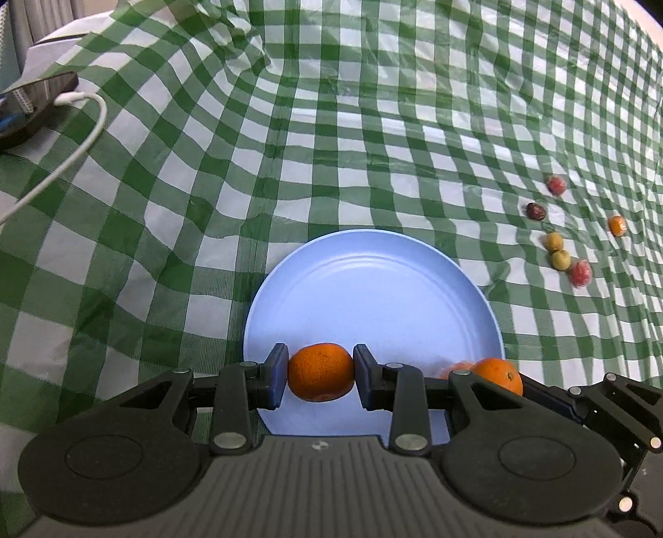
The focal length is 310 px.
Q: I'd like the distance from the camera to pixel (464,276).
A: 0.247 m
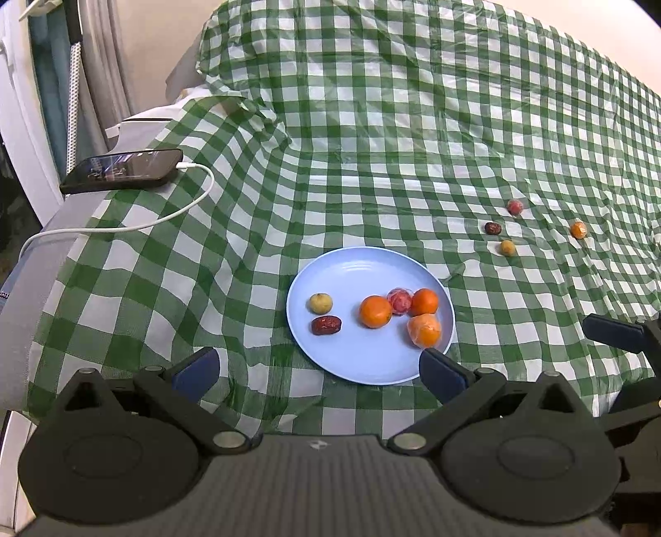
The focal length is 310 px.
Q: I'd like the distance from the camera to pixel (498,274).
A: 0.416 m
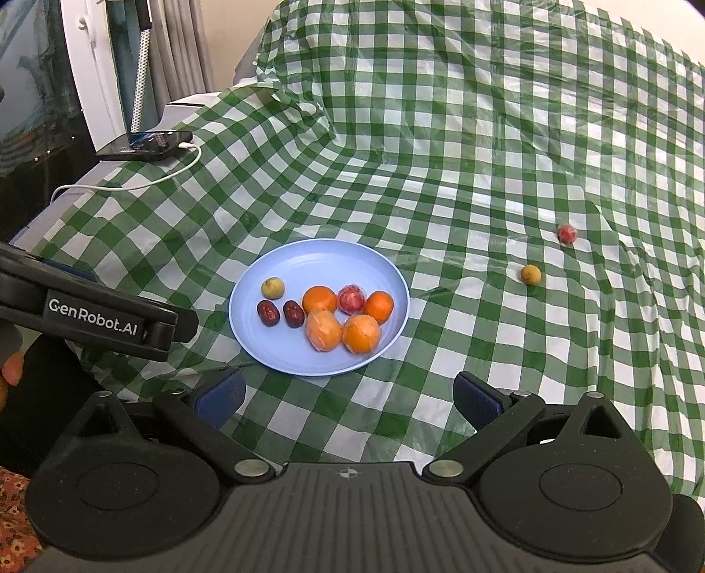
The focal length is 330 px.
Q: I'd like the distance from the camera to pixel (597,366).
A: 0.291 m
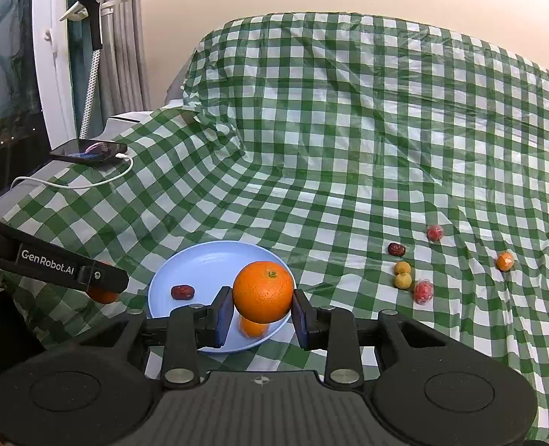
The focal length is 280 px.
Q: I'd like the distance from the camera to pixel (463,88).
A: 0.518 m
